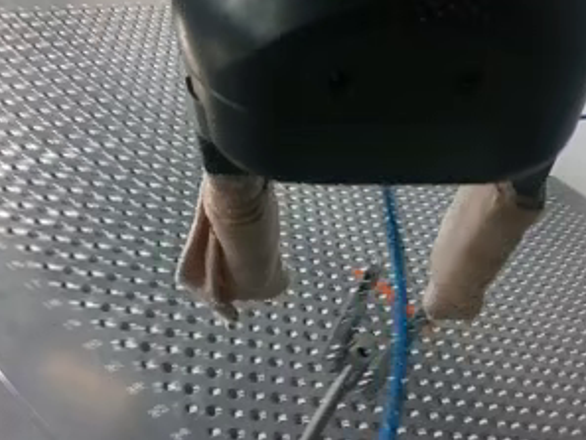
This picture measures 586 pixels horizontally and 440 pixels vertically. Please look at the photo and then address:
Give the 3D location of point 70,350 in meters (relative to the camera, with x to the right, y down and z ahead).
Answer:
(-0.136, 0.080, 0.373)

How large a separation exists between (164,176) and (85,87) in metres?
0.142

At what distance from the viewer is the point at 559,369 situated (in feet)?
1.671

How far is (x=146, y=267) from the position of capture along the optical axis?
1.461ft

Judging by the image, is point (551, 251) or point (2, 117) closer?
point (2, 117)

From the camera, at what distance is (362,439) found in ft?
1.277

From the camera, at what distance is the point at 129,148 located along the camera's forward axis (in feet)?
1.808

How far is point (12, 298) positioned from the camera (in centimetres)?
38.8

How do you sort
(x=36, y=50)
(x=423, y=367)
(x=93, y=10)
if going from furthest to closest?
(x=93, y=10) > (x=36, y=50) > (x=423, y=367)

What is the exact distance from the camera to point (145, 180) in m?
0.524

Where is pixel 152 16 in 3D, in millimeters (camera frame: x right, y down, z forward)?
(-175, -255, 777)

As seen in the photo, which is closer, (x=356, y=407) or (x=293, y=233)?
(x=356, y=407)

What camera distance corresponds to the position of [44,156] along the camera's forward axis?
1.651ft

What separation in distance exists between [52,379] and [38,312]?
2.05 inches

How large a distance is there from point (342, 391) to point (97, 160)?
12.95 inches

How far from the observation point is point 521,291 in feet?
1.924

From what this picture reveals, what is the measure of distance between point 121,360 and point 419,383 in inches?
8.52

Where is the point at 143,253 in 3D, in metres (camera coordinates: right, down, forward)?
(-0.113, 0.025, 0.458)

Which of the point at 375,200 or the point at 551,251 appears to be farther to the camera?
the point at 551,251

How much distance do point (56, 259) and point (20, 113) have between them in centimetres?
17.8

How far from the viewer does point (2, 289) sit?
1.285 feet

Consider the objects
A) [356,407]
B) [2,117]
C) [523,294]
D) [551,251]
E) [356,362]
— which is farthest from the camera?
[551,251]

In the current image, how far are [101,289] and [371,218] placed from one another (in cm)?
28.3
